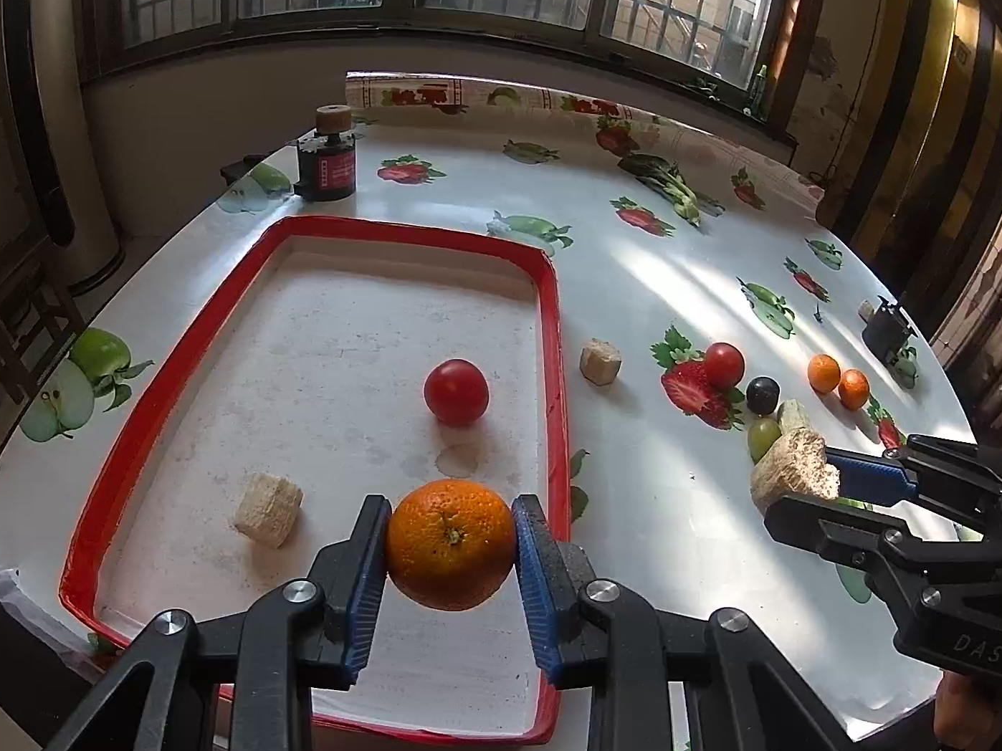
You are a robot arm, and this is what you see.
1. Looking from the beige chunk in the image, is the red tomato at (456,391) up or down?
up
2. In terms of the image's left and right, which way does the red-rimmed tray at (552,354) go to reach the beige chunk?
left
3. State whether the beige chunk lies to the right or left of the red tomato at (456,391) as seen in the image.
left
